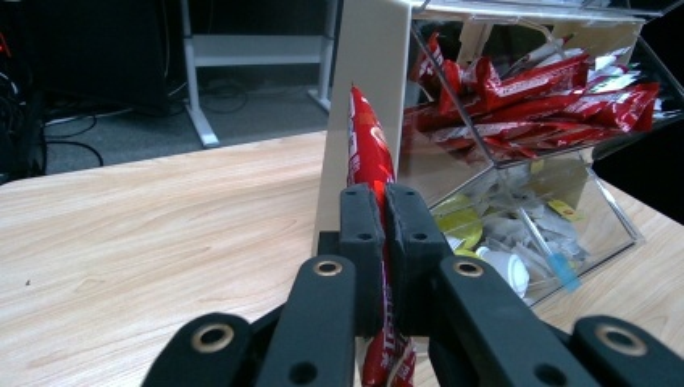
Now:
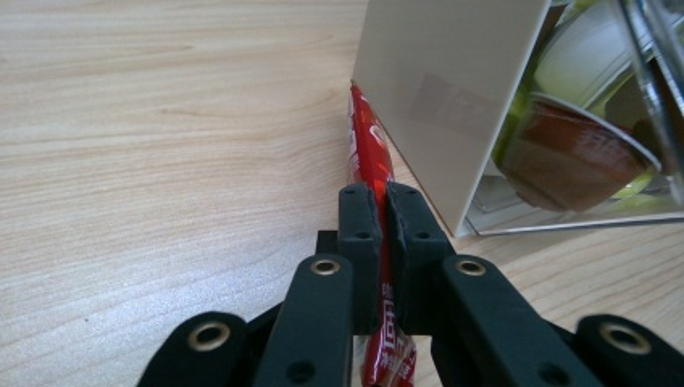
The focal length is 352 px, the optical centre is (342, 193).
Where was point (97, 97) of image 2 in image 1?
[160, 297]
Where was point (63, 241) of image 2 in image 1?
out of view
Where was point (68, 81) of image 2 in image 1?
[142, 288]
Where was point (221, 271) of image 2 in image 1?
out of view
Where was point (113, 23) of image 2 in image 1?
[159, 237]
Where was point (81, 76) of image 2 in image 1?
[148, 283]
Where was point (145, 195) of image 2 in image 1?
hidden
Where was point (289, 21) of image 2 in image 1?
[268, 214]
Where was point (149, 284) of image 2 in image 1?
out of view
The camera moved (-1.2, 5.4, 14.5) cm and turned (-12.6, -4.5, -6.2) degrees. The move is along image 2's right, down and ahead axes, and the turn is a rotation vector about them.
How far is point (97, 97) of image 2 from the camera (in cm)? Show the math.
Match in image 1: (160, 297)
Lens distortion: small
Without the rotation = (160, 297) rotated by (12.6, 4.5, 6.2) degrees = (194, 197)
Disparity in y = 197 − 97 = 100 px
Pixels from centre = 197 − 193 = 4 px
Depth = (focal length × move down − pixels from centre × move ahead) ÷ disparity = (352 × 5.4 − 4 × 14.5) ÷ 100 = (1900.8 − 58) ÷ 100 = 1842.8 ÷ 100 = 18.4 cm
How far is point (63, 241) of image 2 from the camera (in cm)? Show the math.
Match in image 1: out of view, so can't triangulate
Depth ≈ 13.3 cm
